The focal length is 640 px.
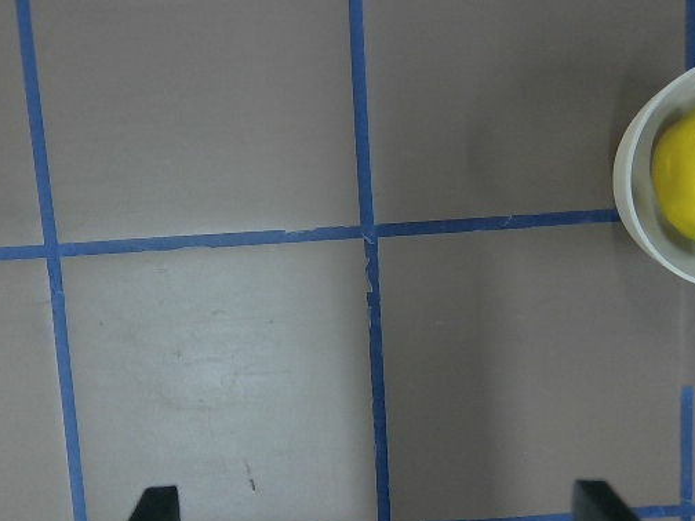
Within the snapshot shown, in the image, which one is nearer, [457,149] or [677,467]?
[457,149]

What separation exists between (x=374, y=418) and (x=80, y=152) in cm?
30.1

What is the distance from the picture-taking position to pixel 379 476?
504 millimetres

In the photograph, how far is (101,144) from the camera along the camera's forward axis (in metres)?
0.47

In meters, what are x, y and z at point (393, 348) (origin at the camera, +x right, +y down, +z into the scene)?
(0.035, 0.068, 0.494)

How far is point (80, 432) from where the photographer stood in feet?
1.61

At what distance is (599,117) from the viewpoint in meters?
0.48

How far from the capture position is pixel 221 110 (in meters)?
0.47

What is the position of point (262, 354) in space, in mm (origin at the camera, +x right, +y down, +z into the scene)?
(-65, 73, 490)

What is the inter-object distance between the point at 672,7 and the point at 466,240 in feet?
0.73

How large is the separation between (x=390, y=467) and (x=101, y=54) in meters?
0.38

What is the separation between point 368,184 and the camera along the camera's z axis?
47.9 centimetres

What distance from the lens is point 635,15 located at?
0.47m

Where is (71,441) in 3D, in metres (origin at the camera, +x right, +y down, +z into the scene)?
(-0.216, 0.142, 0.491)

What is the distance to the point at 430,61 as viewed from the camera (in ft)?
1.55

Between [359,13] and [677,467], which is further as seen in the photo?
[677,467]

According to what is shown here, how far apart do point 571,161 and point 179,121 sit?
29.2 cm

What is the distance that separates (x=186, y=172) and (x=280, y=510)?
0.27 metres

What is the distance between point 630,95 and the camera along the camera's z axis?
1.577 feet

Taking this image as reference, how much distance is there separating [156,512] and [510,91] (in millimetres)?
420
